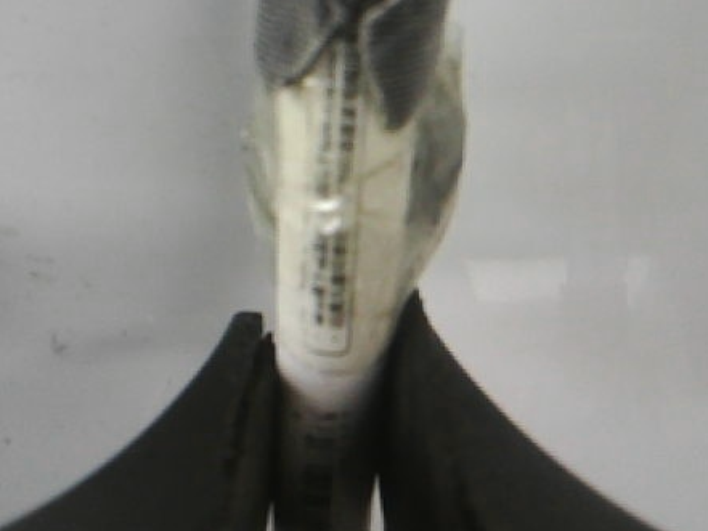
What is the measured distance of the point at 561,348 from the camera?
0.580ft

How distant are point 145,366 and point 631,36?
116mm

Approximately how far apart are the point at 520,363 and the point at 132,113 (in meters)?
0.100

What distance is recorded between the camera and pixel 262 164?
0.113 m

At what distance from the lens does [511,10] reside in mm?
128

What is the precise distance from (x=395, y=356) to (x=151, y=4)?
0.068 m

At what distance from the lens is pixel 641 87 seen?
139mm

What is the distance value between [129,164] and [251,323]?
0.043 meters

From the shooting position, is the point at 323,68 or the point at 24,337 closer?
the point at 323,68

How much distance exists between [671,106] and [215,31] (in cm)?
8.2

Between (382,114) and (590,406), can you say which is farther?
(590,406)

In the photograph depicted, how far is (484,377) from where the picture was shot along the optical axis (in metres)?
0.181

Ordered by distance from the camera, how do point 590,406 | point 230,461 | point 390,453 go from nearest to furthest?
point 230,461, point 390,453, point 590,406

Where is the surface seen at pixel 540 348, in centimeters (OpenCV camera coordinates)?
(4.1, 1.8, 17.6)

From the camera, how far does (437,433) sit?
0.087 meters

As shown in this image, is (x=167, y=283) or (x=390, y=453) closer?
(x=390, y=453)

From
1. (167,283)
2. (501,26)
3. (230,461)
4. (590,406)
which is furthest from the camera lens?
(590,406)

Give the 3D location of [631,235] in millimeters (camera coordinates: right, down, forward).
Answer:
(55, -6, 159)

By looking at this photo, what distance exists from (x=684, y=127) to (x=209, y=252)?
9.2 cm

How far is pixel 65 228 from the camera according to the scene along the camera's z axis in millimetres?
147

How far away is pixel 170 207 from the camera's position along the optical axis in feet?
0.479

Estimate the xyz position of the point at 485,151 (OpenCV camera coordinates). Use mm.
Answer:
(24, -21, 144)

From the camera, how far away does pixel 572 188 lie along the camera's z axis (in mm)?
151
